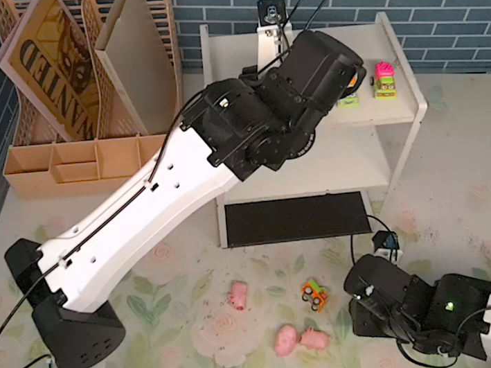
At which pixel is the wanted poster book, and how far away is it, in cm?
(48, 52), 94.5 cm
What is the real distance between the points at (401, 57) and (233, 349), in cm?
53.7
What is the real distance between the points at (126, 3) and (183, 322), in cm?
56.8
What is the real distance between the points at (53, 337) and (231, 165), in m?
0.200
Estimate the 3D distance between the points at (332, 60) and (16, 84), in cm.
61.2
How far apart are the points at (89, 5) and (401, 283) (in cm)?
78.3
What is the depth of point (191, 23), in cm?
115.7
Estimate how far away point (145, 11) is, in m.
1.057
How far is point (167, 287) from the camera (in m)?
0.899
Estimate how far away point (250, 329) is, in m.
0.853
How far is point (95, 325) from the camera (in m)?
0.445
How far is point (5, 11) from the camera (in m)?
1.007
